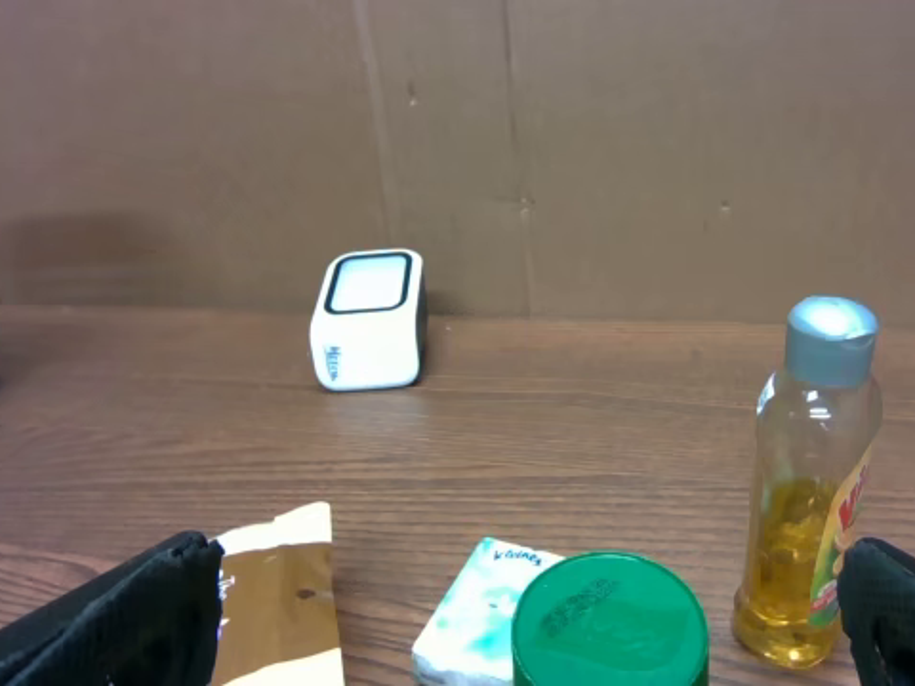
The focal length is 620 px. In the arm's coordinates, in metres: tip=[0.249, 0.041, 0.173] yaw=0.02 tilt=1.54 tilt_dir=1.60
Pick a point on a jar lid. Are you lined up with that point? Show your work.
Jar lid: at (609, 620)
Where the gripper would land if lowered straight down: below the picture
Gap right in the picture ≈ 0.015 m
Gap up in the picture ≈ 0.076 m
Picture right, in the arm's axes = (cos(yaw), sin(yaw)) = (cos(0.02), sin(0.02)) = (1.000, 0.020)
Picture up, in the arm's axes = (-sin(yaw), cos(yaw)) = (-0.020, 1.000)
Move = gap right × picture right + gap up × picture up = 0.015 × (1.000, 0.020) + 0.076 × (-0.020, 1.000) = (0.013, 0.076) m
New position = tip + move = (0.249, 0.041) + (0.013, 0.076) = (0.262, 0.117) m
Distance to move = √(0.013² + 0.076²) = 0.077 m
Lined up (within 0.02 m)? 0.077 ≥ 0.02, so no
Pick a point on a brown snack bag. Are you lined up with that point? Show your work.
Brown snack bag: at (277, 648)
Where the gripper would land if lowered straight down: below the picture
Gap right in the picture ≈ -0.106 m
Gap up in the picture ≈ 0.082 m
Picture right, in the arm's axes = (cos(yaw), sin(yaw)) = (cos(0.02), sin(0.02)) = (1.000, 0.020)
Picture up, in the arm's axes = (-sin(yaw), cos(yaw)) = (-0.020, 1.000)
Move = gap right × picture right + gap up × picture up = -0.106 × (1.000, 0.020) + 0.082 × (-0.020, 1.000) = (-0.108, 0.080) m
New position = tip + move = (0.249, 0.041) + (-0.108, 0.080) = (0.141, 0.121) m
Distance to move = √((-0.108)² + 0.080²) = 0.134 m
Lined up (within 0.02 m)? 0.134 ≥ 0.02, so no
